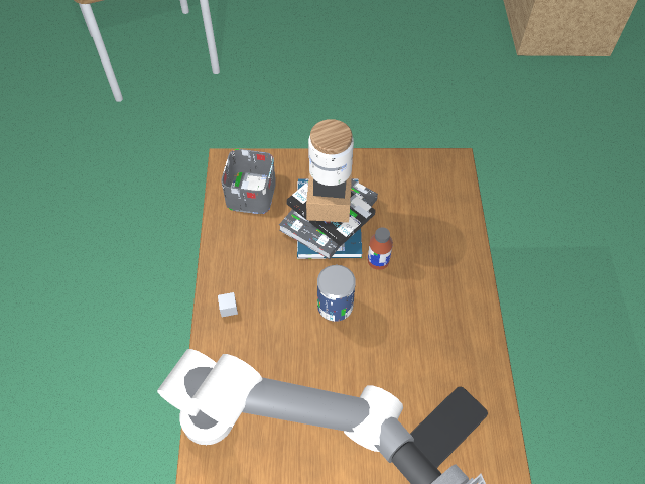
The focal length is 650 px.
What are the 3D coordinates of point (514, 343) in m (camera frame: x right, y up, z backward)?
(0.586, -0.309, -1.969)

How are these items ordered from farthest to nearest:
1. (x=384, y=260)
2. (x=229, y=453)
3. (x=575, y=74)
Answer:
(x=575, y=74)
(x=384, y=260)
(x=229, y=453)

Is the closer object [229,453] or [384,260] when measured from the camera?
[229,453]

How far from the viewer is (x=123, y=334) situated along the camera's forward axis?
198.3 centimetres

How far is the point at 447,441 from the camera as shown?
1.20 metres

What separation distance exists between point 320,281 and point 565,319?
42.62 inches

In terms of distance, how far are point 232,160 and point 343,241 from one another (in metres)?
0.33

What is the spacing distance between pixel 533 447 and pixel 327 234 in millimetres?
922

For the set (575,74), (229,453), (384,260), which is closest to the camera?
(229,453)

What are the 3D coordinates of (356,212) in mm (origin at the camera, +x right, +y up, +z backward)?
(73, 64, -1412)

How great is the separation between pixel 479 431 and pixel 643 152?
1.62 meters

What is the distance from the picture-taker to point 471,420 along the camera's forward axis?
122.3 cm

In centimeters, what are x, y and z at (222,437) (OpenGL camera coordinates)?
(-18.2, -35.5, -120.0)

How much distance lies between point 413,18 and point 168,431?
1919 millimetres

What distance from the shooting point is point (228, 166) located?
146.6 centimetres

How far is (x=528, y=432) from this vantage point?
1.82 meters

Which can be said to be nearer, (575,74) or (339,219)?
(339,219)

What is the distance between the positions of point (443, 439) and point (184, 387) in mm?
494

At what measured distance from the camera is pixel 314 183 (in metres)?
1.32

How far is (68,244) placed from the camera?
7.053 ft

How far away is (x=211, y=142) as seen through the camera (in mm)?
2383

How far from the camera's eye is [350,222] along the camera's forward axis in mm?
1398
